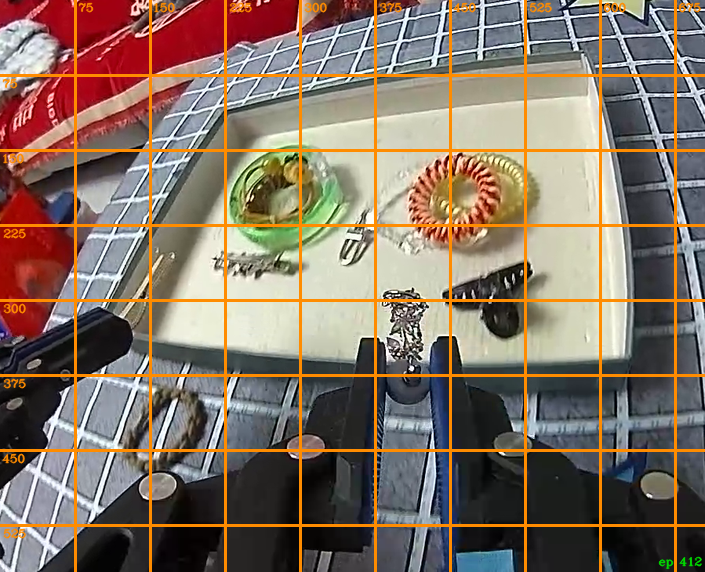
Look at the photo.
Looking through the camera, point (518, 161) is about 11 inches away.
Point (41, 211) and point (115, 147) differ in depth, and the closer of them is point (41, 211).
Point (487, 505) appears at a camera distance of 3 inches.
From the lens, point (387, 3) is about 33 inches away.
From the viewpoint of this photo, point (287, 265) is 11 inches away.
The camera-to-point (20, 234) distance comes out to 21 inches.
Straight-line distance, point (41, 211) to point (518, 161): 24 inches.
